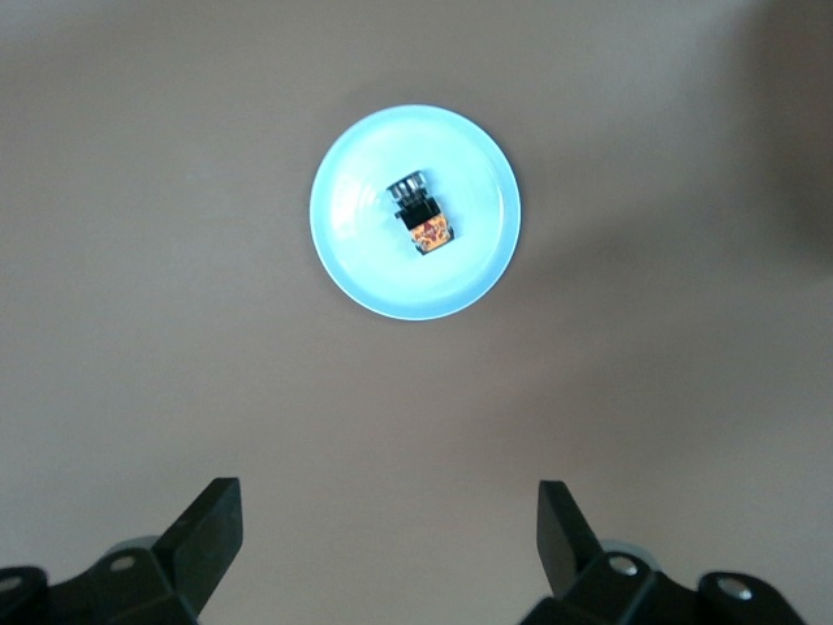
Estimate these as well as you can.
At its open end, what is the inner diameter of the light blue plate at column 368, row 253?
0.17 m
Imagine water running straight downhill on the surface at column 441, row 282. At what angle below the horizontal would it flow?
5 degrees
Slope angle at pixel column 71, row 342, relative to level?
0 degrees
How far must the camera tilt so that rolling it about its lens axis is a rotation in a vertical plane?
78 degrees
